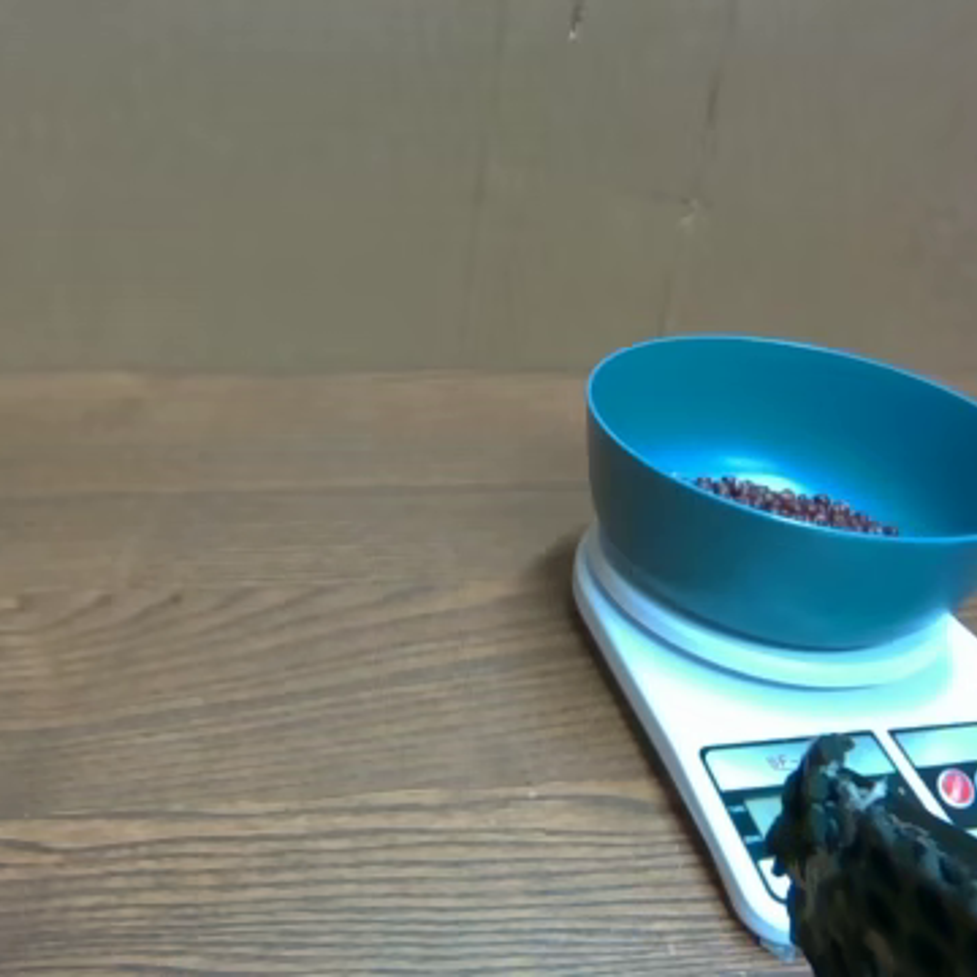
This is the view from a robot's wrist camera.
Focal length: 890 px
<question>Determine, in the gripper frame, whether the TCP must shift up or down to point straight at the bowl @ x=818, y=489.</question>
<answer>down</answer>
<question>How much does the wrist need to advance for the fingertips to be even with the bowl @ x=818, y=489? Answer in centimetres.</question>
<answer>29.6 cm</answer>
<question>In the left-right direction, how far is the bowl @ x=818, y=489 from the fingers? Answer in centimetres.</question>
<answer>20.5 cm right</answer>
